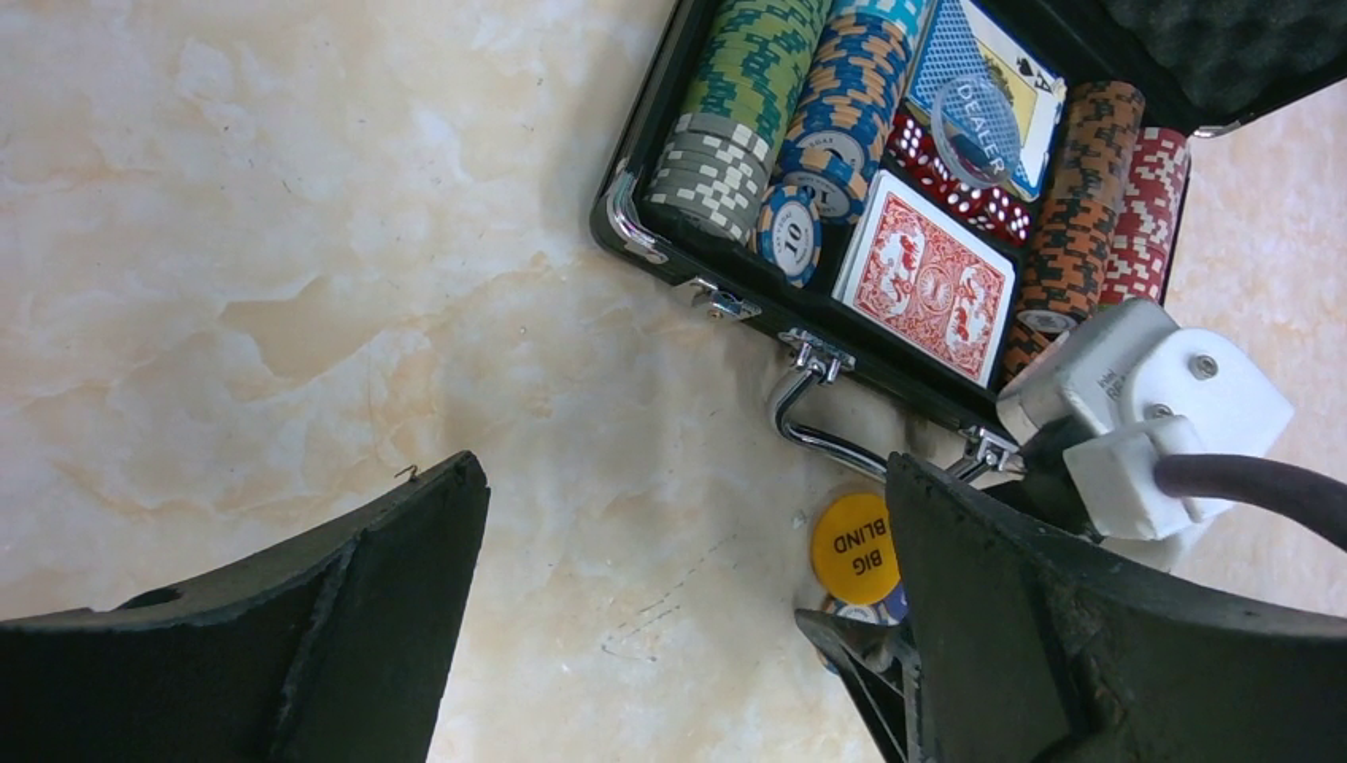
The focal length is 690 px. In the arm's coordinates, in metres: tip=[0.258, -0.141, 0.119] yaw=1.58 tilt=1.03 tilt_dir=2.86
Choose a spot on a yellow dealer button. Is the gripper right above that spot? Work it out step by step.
Yellow dealer button: at (853, 557)
Where the gripper would land: (553, 460)
Gap right in the image ~ 0.135 m
Gap up in the image ~ -0.043 m
Image right, in the arm's axes = (cos(yaw), sin(yaw)) = (cos(1.58), sin(1.58)) = (-0.009, 1.000)
Image up, in the arm's axes = (-sin(yaw), cos(yaw)) = (-1.000, -0.009)
Move = gap right * image right + gap up * image up = 0.135 * (-0.009, 1.000) + (-0.043) * (-1.000, -0.009) = (0.042, 0.135) m
New position = tip + move = (0.258, -0.141) + (0.042, 0.135) = (0.300, -0.006) m
Distance to move = sqrt(0.042**2 + 0.135**2) = 0.141 m
Lined up (within 0.02 m)? 0.141 >= 0.02, so no
